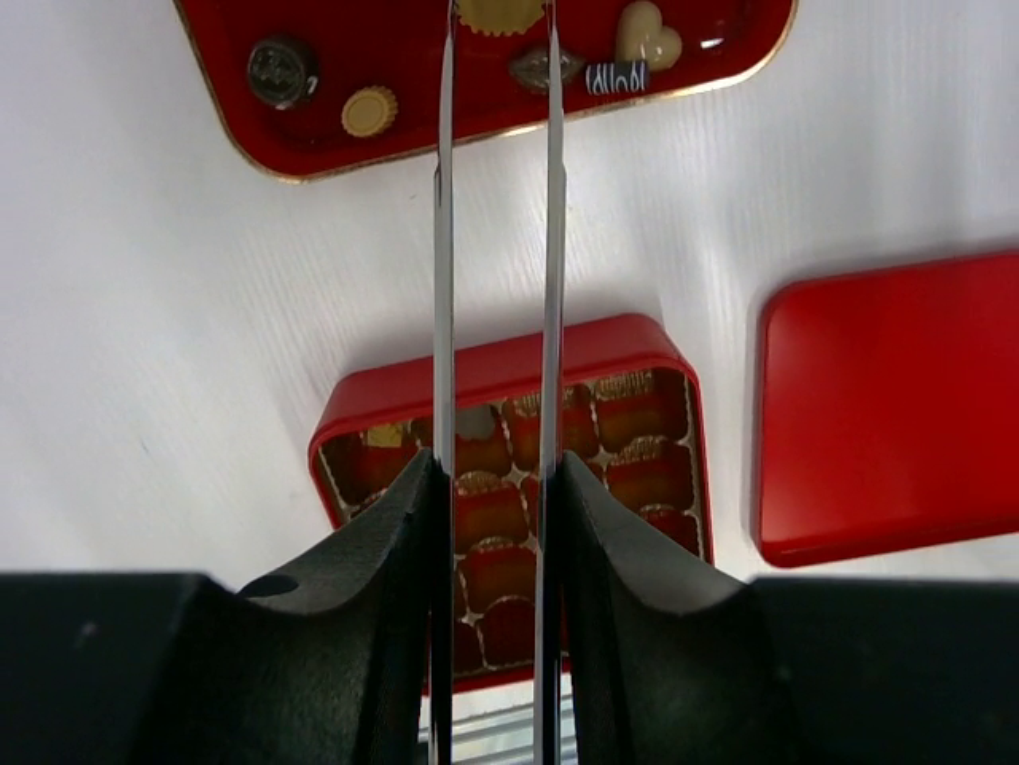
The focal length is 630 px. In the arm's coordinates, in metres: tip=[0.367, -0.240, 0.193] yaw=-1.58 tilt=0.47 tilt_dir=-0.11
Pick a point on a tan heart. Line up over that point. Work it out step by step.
Tan heart: pixel (642, 39)
Spot straight below the gripper: (481, 280)
Error right in the image ~ 0.067 m
Error up in the image ~ 0.105 m
Image right, in the arm's axes = (cos(yaw), sin(yaw)) = (cos(-1.58), sin(-1.58)) = (-0.009, -1.000)
Image up, in the arm's axes = (-sin(yaw), cos(yaw)) = (1.000, -0.009)
Move = error right * image right + error up * image up = 0.067 * (-0.009, -1.000) + 0.105 * (1.000, -0.009) = (0.104, -0.068) m
Goal = tip + move = (0.367, -0.240) + (0.104, -0.068) = (0.471, -0.308) m
Length of the move = sqrt(0.104**2 + (-0.068)**2) = 0.124 m
Lined up before the move (within 0.02 m)? 0.124 >= 0.02, so no
